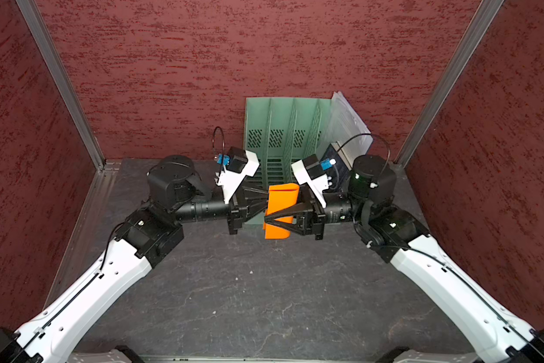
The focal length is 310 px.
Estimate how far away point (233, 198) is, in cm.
52.9
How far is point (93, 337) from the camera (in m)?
0.830
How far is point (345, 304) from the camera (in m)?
0.890
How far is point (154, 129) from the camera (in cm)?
115.6
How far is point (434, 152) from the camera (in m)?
1.073
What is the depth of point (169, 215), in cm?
49.9
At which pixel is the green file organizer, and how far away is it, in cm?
(284, 131), 114.8 cm
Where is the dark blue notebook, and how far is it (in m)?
(330, 154), 1.041 m
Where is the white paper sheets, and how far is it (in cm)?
(347, 129), 98.5 cm
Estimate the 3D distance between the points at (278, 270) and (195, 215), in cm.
48.9
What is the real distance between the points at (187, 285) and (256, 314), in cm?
21.5
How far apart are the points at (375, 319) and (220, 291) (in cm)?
43.5
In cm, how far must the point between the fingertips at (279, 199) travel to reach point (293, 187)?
3.6
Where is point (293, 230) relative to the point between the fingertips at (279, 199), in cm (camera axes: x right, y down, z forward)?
2.5, 5.8, 0.3
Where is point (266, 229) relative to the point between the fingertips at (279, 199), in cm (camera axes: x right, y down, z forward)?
-2.2, 5.8, 2.3
